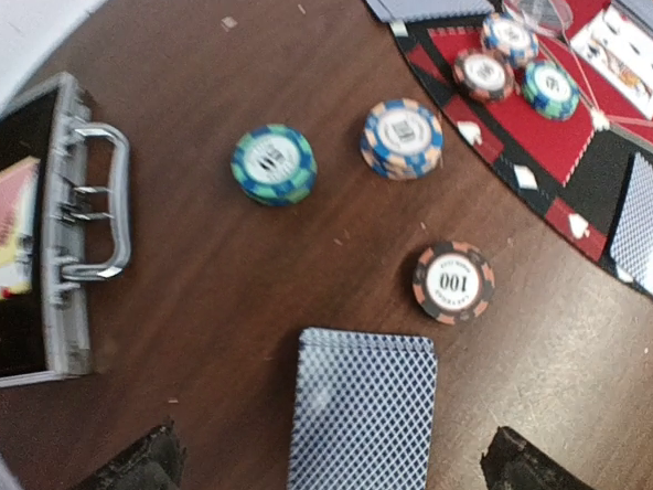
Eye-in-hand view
Question: Compute the depth of the spot at pixel (214,352) in camera coordinates. Answer in millimeters. Tell me briefly.
Answer: Close to 178 mm.

Question: More than 81 mm between the camera and the spot at pixel (624,424)? Yes or no?
Answer: yes

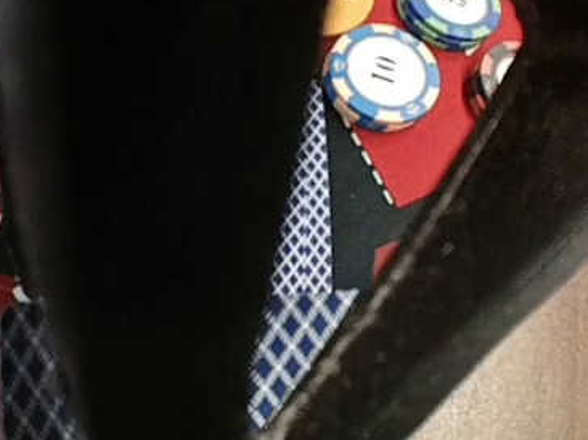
Question: Compute the depth of the spot at pixel (553,370) in camera coordinates. Answer in millimeters. Tell me briefly.
Answer: Close to 170 mm.

Question: More than 100 mm between the camera and the spot at pixel (437,28)? Yes or no?
Answer: yes

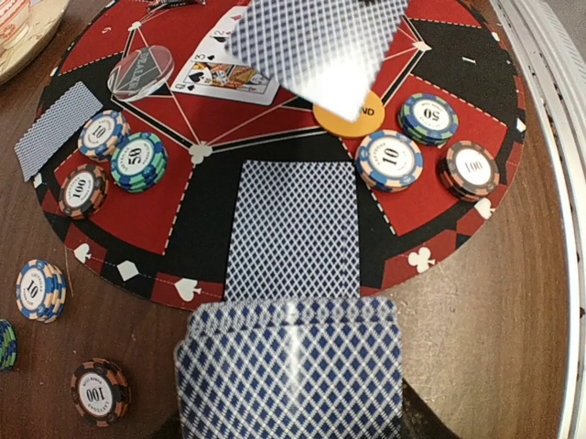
Question: Compute the depth of the spot at pixel (279,232) in camera coordinates. Answer in millimeters. Tell me briefly.
Answer: Close to 169 mm.

Question: More than 300 mm between the camera and the spot at pixel (140,177)? Yes or no?
Answer: no

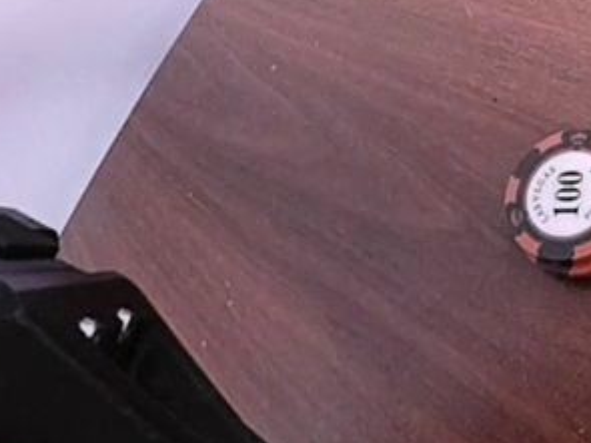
Question: Compute the depth of the spot at pixel (23,255) in camera coordinates. Answer in millimeters. Tell me briefly.
Answer: Close to 120 mm.

Question: More than 400 mm between the camera and the spot at pixel (371,425)? Yes or no?
Answer: no

